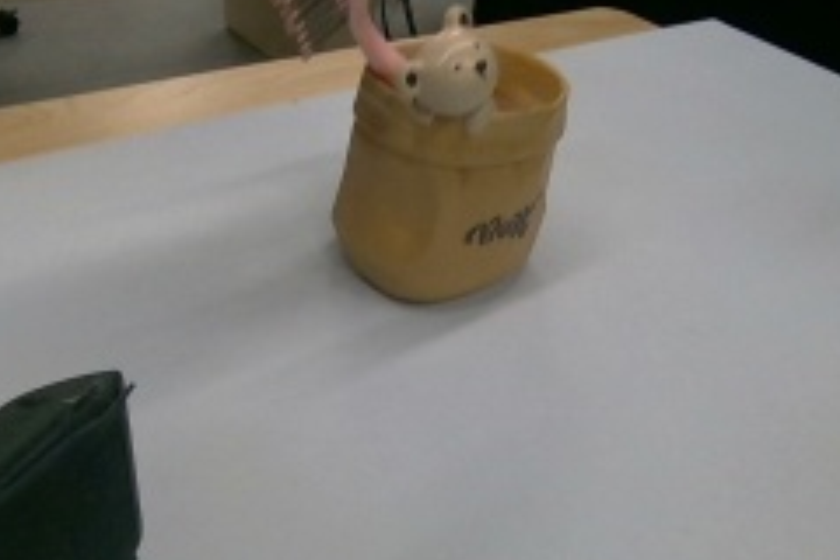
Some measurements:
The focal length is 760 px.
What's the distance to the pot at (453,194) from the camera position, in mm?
Looking through the camera, the pot at (453,194) is about 265 mm away.
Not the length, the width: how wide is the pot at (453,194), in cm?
The width across the pot at (453,194) works out to 7.5 cm.
